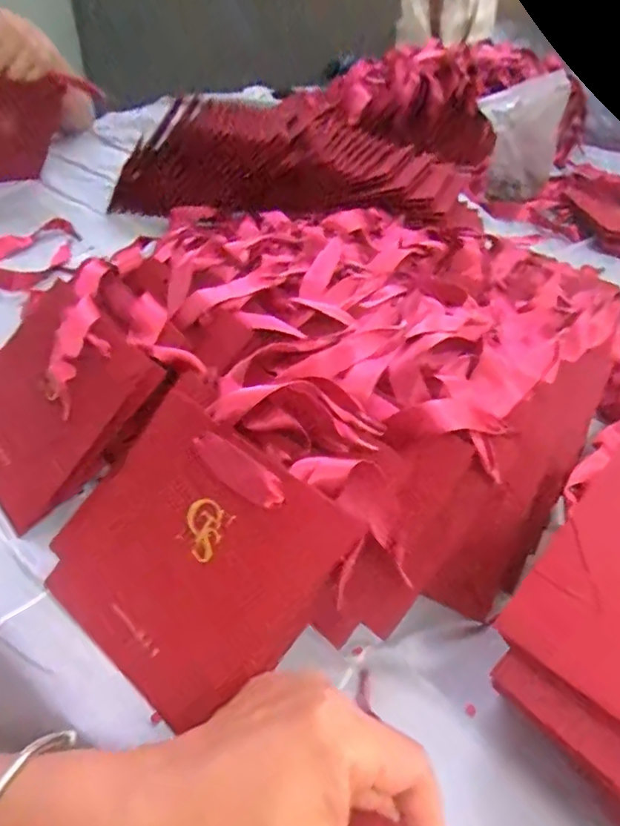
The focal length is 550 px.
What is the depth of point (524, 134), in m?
0.71
